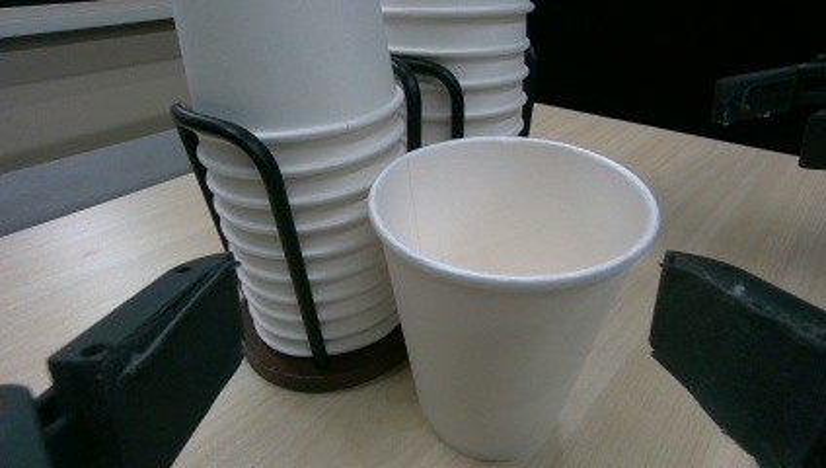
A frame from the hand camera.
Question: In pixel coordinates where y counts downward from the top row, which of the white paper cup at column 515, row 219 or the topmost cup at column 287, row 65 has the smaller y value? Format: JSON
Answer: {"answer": "the topmost cup"}

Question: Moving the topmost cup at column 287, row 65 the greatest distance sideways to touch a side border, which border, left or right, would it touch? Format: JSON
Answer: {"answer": "right"}

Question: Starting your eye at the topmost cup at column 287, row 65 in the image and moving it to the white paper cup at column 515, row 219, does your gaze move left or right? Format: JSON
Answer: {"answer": "right"}

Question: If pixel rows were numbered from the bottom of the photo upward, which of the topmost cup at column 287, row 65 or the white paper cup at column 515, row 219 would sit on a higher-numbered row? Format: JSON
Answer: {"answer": "the topmost cup"}

